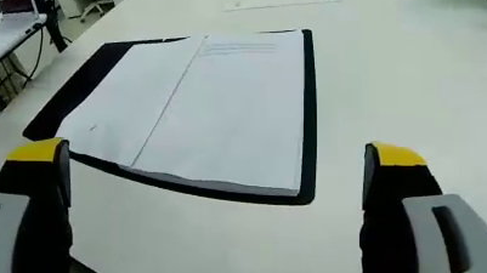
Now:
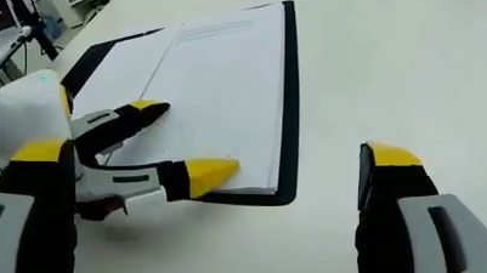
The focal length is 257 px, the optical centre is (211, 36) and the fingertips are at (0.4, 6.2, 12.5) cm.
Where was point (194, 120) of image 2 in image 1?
[220, 129]
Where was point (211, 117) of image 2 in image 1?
[237, 127]
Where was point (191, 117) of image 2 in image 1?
[216, 125]
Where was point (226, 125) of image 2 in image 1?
[251, 135]
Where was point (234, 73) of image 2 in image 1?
[258, 90]
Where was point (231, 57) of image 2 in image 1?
[255, 76]
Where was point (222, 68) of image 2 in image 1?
[247, 85]
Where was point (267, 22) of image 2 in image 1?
[289, 48]
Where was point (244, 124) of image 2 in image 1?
[268, 136]
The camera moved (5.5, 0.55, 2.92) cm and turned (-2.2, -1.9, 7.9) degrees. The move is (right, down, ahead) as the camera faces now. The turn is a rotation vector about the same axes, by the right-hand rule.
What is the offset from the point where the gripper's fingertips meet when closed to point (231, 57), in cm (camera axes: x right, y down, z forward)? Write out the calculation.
Match in image 1: (255, 76)
Lens distortion: small
Without the rotation = (255, 76) rotated by (2.2, 1.9, -7.9) degrees = (268, 59)
Disparity in x = 268 - 231 = 37 px
Pixels from centre = 268 - 211 = 57 px
Depth = (focal length × move right - pixels from centre × move ahead) / disparity = (257 × 5.5 - 57 × 2.92) / 37 = (1413.5 - 166.44) / 37 = 1247.06 / 37 = 33.7 cm
Right of the camera = (x - centre x) × depth / focal length = (231 - 211) × 33.7 / 257 = 2.6 cm
Down from the camera = (y - centre y) × depth / focal length = (57 - 36) × 33.7 / 257 = 2.8 cm
From the fingertips = (right, down, depth) - fingertips = (2.6, 2.8, 33.7) - (0.4, 6.2, 12.5) = (2.2, -3.4, 21.2) cm
Between the fingers? no
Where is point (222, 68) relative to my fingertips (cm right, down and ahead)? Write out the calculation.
Match in image 1: (247, 85)
Lens distortion: small
Without the rotation = (247, 85) rotated by (2.2, 1.9, -7.9) degrees = (261, 69)
Disparity in x = 261 - 222 = 39 px
Pixels from centre = 261 - 211 = 50 px
Depth = (focal length × move right - pixels from centre × move ahead) / disparity = (257 × 5.5 - 50 × 2.92) / 39 = (1413.5 - 146) / 39 = 1267.5 / 39 = 32.5 cm
Right of the camera = (x - centre x) × depth / focal length = (222 - 211) × 32.5 / 257 = 1.4 cm
Down from the camera = (y - centre y) × depth / focal length = (68 - 36) × 32.5 / 257 = 4.0 cm
From the fingertips = (right, down, depth) - fingertips = (1.4, 4.0, 32.5) - (0.4, 6.2, 12.5) = (1.0, -2.2, 20.0) cm
Between the fingers? no
